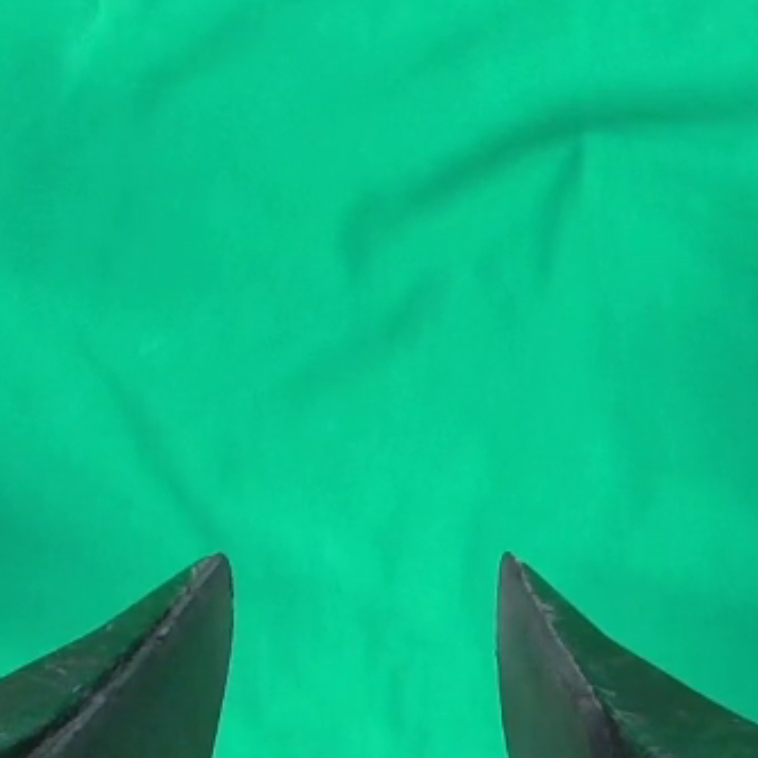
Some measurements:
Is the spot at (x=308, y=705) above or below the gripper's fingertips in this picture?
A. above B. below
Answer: B. below
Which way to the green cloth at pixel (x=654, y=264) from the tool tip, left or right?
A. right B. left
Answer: A. right
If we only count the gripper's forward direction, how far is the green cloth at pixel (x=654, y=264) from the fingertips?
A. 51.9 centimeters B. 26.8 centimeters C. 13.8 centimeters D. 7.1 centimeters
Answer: C. 13.8 centimeters
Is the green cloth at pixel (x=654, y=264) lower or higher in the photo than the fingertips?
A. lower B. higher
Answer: B. higher
